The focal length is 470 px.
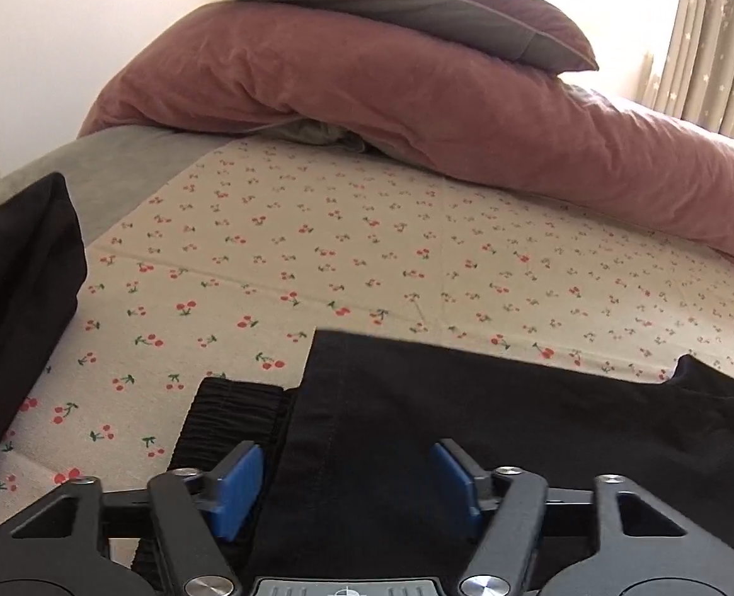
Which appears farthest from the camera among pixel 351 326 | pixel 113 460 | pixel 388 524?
pixel 351 326

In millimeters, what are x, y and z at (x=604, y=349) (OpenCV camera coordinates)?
(199, 40, 357)

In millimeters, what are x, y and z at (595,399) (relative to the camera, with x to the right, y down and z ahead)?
(141, 60, 261)

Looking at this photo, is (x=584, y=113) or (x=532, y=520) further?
(x=584, y=113)

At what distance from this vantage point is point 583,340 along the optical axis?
1.188ft

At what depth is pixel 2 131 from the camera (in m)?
0.918

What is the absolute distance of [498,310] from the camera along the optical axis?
379mm

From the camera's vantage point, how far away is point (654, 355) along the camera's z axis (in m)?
0.364

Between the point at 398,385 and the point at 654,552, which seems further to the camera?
the point at 398,385

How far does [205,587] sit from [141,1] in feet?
5.698

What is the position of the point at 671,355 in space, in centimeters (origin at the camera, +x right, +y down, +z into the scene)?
(28.2, 4.7, 36.7)

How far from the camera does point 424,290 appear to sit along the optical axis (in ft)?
1.259

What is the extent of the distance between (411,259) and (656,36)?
2.482 meters

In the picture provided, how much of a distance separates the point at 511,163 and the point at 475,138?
2.23 inches

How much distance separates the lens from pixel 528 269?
450mm

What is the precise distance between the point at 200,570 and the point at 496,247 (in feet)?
1.477

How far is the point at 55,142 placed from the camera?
1.131m

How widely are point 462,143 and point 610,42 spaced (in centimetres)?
221.0

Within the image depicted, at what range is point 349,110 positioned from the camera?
0.589 m

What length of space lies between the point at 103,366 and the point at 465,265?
12.57 inches

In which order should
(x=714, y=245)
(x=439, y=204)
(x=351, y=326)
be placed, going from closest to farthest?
(x=351, y=326) → (x=439, y=204) → (x=714, y=245)

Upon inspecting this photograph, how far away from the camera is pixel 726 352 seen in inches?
15.36

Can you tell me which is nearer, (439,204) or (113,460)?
(113,460)
